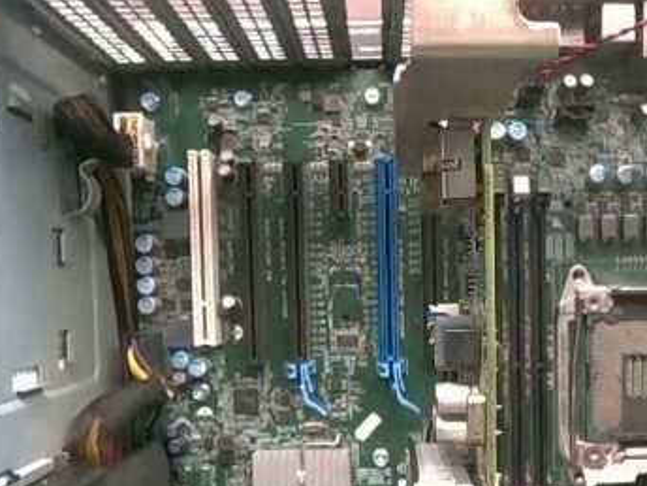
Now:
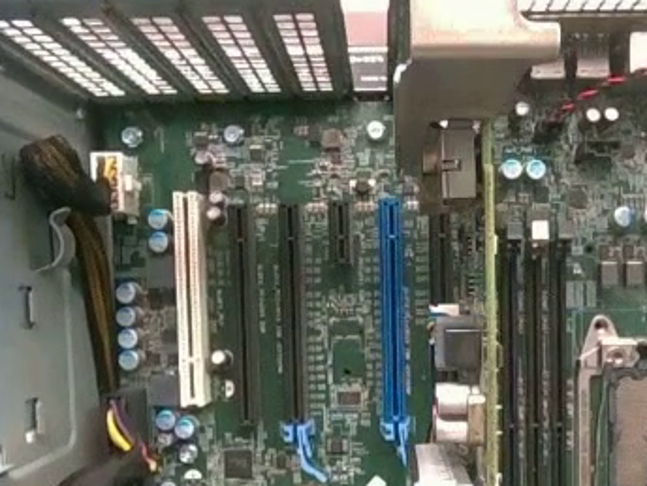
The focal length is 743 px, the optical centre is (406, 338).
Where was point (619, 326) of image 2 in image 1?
[595, 275]
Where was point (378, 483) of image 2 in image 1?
[375, 419]
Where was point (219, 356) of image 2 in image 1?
[229, 301]
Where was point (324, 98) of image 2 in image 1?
[325, 66]
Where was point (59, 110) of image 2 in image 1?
[86, 74]
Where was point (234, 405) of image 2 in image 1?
[242, 347]
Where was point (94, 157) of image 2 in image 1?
[117, 117]
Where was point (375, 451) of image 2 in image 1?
[371, 389]
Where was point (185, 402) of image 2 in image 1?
[198, 342]
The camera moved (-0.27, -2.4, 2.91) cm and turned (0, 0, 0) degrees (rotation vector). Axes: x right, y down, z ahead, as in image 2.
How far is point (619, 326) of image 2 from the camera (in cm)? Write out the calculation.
Match in image 1: (595, 275)
Lens distortion: small
With the camera's turn undone = (595, 275) rotated by (0, 0, 0) degrees = (595, 275)
Shift in y = 275 − 326 = -51 px
Pixels from centre = 275 − 338 = -63 px
Depth = (focal length × move down − pixels from centre × move ahead) / shift = (743 × (-2.4) − (-63) × 2.91) / (-51) = (-1783.2 − (-183.33)) / (-51) = -1599.87 / (-51) = 31.4 cm
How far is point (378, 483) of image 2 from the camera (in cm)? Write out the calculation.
Match in image 1: (375, 419)
Lens distortion: small
With the camera's turn undone = (375, 419) rotated by (0, 0, 0) degrees = (375, 419)
Shift in y = 419 − 483 = -64 px
Pixels from centre = 419 − 338 = 81 px
Depth = (focal length × move down − pixels from centre × move ahead) / shift = (743 × (-2.4) − 81 × 2.91) / (-64) = (-1783.2 − 235.71) / (-64) = -2018.91 / (-64) = 31.5 cm
